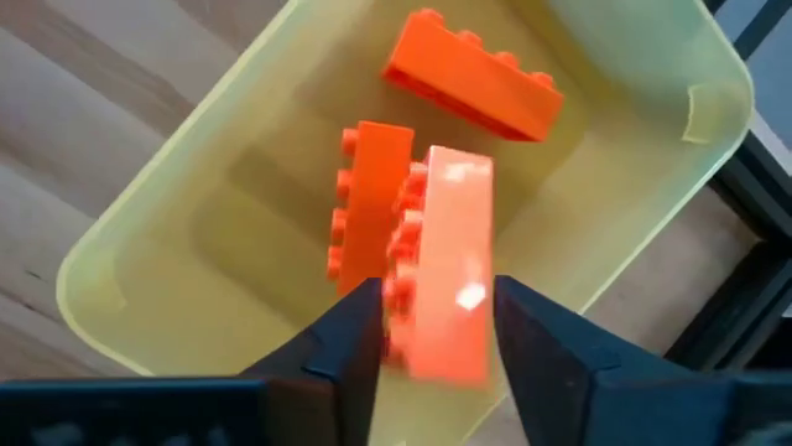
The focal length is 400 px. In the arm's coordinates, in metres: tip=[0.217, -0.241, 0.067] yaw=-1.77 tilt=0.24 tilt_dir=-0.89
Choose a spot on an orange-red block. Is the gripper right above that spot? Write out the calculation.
Orange-red block: at (442, 268)
Spot straight below the gripper: (442, 292)
Error right in the picture ≈ -0.003 m
Error up in the picture ≈ 0.011 m
Picture right, in the arm's axes = (cos(yaw), sin(yaw)) = (cos(-1.77), sin(-1.77)) = (-0.198, -0.980)
Picture up, in the arm's axes = (-sin(yaw), cos(yaw)) = (0.980, -0.198)
Move = error right * picture right + error up * picture up = -0.003 * (-0.198, -0.980) + 0.011 * (0.980, -0.198) = (0.011, 0.001) m
New position = tip + move = (0.217, -0.241) + (0.011, 0.001) = (0.228, -0.240) m
Length of the move = sqrt(0.011^2 + 0.001^2) = 0.011 m
Lined up (within 0.02 m)? 0.011 < 0.02, so yes
